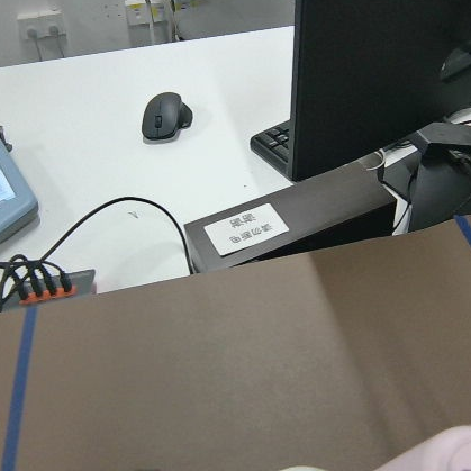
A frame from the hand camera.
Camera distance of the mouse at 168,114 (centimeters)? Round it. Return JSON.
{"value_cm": 80}
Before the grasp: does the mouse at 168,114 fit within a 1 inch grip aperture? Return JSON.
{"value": false}
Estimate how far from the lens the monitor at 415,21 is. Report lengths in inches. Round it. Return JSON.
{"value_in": 18}
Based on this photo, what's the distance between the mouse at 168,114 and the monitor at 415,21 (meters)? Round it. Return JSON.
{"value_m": 0.45}
